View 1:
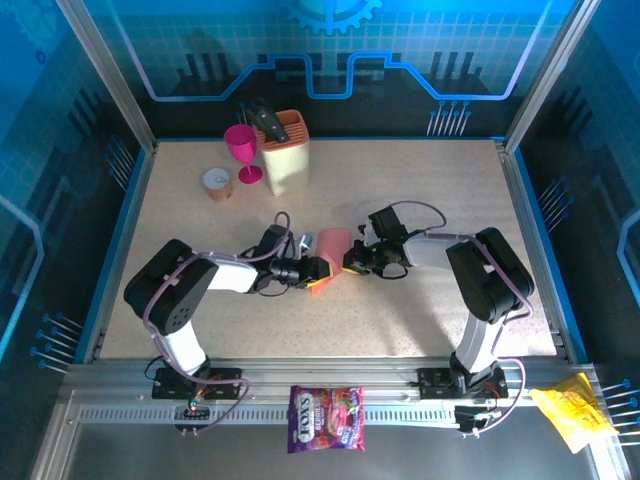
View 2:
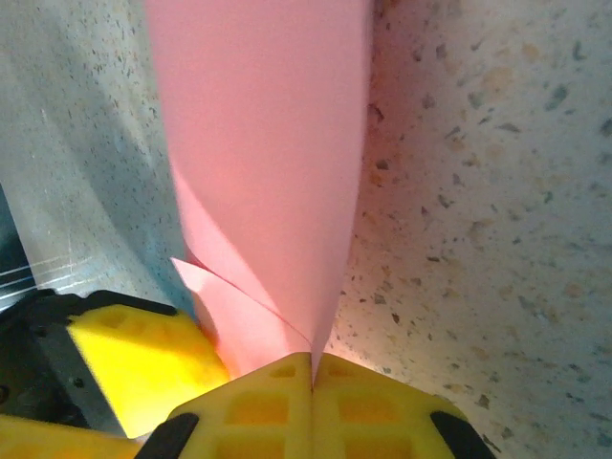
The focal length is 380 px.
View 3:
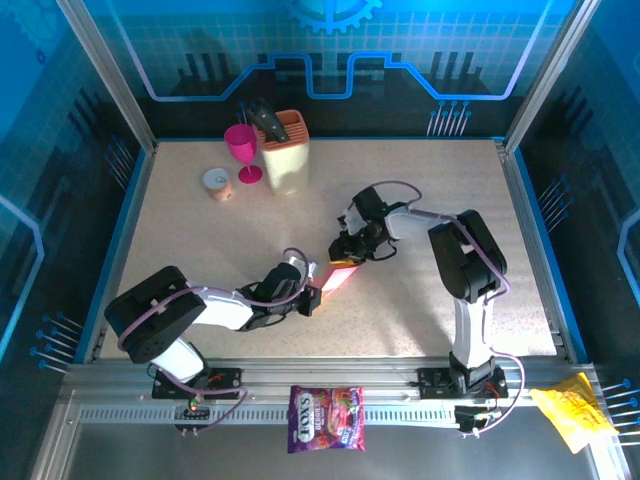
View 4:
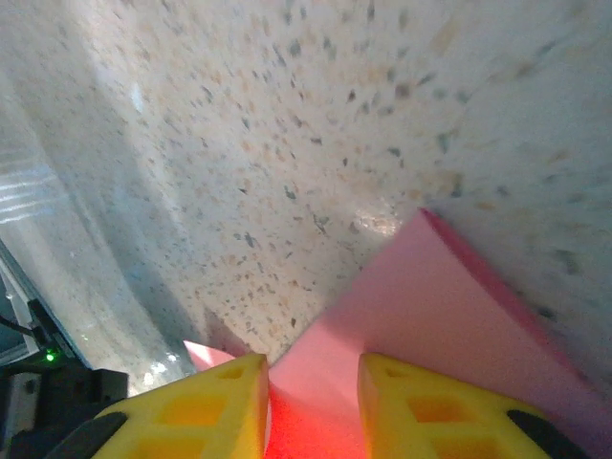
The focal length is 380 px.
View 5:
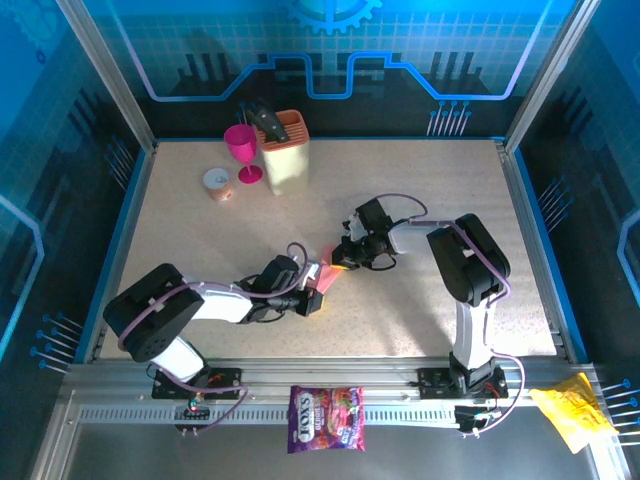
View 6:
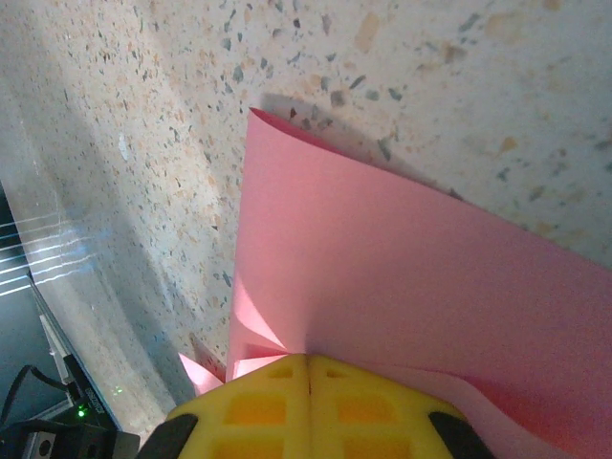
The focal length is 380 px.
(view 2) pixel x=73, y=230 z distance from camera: 0.288 m
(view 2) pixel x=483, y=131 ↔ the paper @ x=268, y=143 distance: 0.052 m
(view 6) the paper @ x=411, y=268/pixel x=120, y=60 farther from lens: pixel x=120, y=60
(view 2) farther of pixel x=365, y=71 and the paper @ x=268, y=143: the paper @ x=268, y=143
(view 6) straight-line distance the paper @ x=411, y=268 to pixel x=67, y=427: 0.191 m
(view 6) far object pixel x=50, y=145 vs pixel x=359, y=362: pixel x=50, y=145
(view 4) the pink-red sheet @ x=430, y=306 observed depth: 0.079 m
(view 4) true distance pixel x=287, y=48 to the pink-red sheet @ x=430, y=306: 0.066 m
